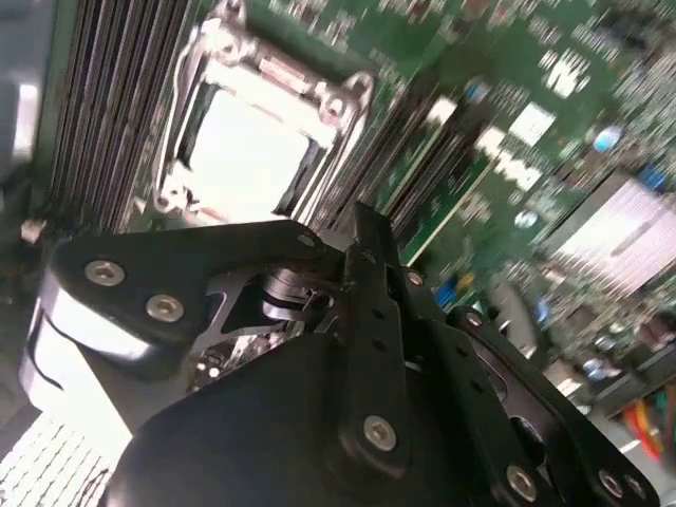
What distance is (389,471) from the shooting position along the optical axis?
60mm

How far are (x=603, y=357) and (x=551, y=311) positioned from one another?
1.63 inches

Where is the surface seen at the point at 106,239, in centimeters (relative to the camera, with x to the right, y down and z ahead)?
(-4.6, -0.2, 8.3)

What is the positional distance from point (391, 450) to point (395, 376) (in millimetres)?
17

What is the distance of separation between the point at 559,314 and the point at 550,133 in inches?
3.76

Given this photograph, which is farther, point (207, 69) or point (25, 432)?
point (25, 432)

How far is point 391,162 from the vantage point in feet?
0.588

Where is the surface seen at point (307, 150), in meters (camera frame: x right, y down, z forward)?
(-0.012, -0.042, 0.176)

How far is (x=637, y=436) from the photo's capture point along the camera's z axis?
202 mm

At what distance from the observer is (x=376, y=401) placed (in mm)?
71

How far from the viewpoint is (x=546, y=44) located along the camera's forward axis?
5.99 inches

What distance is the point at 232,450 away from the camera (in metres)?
0.060

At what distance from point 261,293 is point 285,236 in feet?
0.056

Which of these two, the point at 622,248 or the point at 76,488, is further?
the point at 76,488

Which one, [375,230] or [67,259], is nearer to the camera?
[67,259]

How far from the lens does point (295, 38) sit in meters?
0.160

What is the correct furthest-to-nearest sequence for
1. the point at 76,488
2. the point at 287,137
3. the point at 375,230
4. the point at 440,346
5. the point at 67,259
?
the point at 76,488
the point at 287,137
the point at 375,230
the point at 440,346
the point at 67,259

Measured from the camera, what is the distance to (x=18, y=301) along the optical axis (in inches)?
9.75

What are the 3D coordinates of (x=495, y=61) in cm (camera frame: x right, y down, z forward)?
(6.0, -7.1, 15.7)

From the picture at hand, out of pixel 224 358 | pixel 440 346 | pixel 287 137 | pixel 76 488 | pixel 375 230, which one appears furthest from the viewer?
pixel 224 358

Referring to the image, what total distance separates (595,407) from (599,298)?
0.237 ft

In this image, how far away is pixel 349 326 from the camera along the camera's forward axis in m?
0.088

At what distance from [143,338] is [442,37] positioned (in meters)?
0.146
